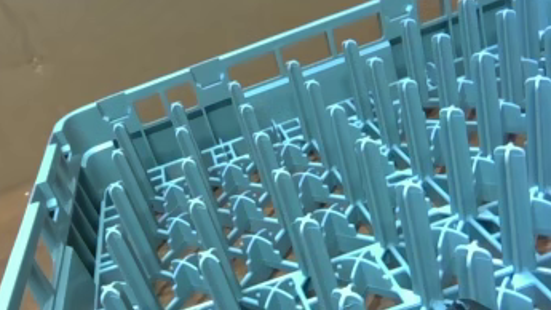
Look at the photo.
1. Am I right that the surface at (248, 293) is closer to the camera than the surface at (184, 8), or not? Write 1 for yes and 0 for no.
1
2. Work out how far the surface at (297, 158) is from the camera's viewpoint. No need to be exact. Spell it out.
Forty-seven centimetres.
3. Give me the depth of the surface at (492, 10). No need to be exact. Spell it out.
Fifty-two centimetres.
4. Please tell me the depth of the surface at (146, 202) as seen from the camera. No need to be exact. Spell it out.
Forty-five centimetres.
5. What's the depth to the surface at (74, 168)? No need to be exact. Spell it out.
Forty-five centimetres.
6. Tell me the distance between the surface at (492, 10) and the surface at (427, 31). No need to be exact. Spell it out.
Seven centimetres.
